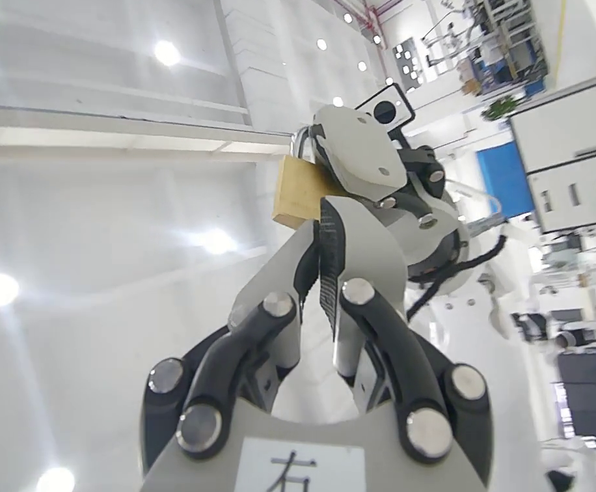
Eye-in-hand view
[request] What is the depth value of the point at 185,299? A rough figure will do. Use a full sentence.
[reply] The distance between the lens and the point at 185,299 is 15 feet.
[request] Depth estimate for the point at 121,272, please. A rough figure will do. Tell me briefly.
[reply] The point at 121,272 is at a depth of 13 feet.
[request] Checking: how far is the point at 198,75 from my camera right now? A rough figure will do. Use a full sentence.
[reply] The distance from the camera to the point at 198,75 is 16 feet.
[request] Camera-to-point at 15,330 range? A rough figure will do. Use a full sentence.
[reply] The range from the camera to the point at 15,330 is 11 feet.
